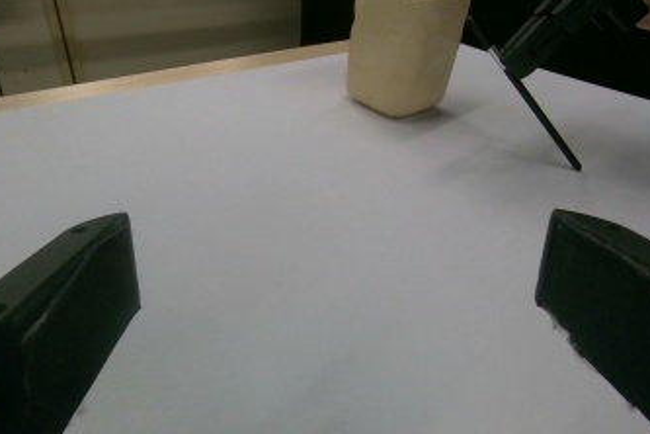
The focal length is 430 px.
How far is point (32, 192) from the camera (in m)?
0.279
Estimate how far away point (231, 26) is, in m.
1.714
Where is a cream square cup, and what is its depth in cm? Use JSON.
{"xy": [410, 10], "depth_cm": 35.0}
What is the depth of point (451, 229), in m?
0.277
